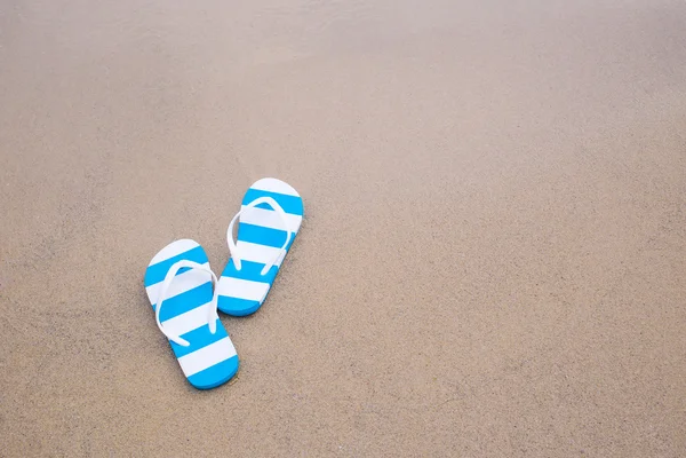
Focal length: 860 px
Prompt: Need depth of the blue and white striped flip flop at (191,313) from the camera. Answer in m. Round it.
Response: about 1.3 metres

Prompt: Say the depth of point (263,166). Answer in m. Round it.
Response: about 1.5 metres

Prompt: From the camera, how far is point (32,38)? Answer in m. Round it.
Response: about 1.8 metres

